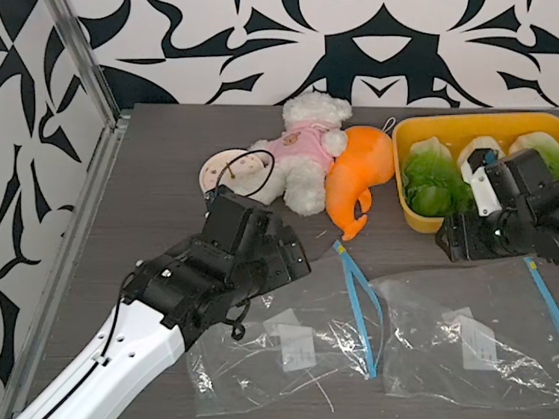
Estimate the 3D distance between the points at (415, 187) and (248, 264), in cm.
41.6
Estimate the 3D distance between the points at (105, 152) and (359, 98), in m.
0.560
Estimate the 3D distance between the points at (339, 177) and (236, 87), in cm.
35.0
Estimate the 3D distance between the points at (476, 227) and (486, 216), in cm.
1.9
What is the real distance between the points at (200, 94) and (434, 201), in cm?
57.4
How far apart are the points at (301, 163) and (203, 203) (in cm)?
21.0
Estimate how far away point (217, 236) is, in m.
0.583
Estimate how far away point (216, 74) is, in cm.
120.2
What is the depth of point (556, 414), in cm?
83.2
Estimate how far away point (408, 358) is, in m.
0.795
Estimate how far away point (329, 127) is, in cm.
109.6
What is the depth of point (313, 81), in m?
1.216
